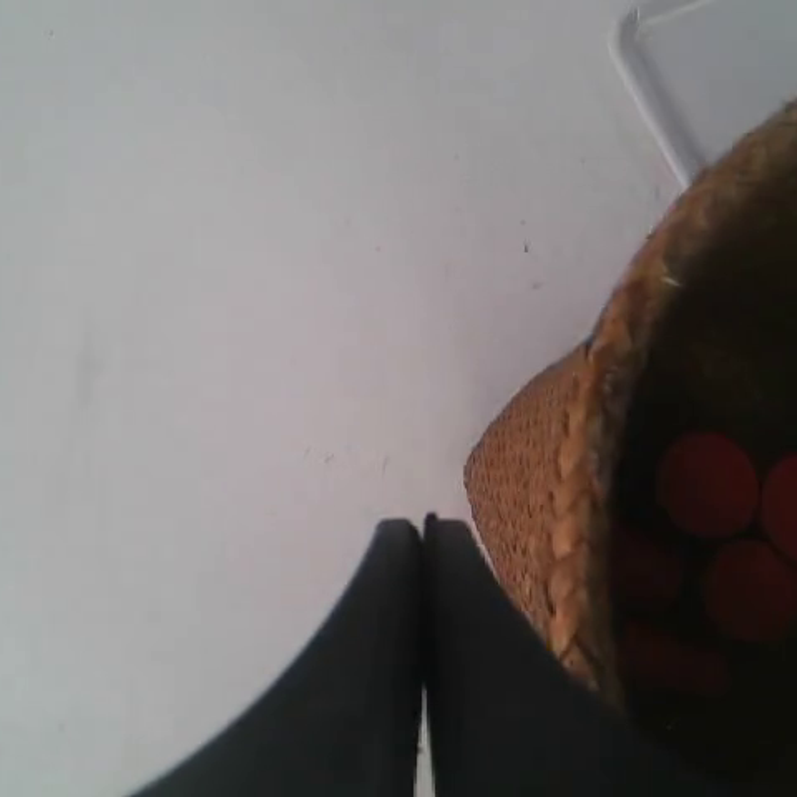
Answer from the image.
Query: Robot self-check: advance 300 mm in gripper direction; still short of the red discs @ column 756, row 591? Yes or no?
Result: No.
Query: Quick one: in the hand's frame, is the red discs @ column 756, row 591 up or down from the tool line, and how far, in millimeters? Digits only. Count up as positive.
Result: -154
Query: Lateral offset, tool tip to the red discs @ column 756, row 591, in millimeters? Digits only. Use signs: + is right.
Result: 153
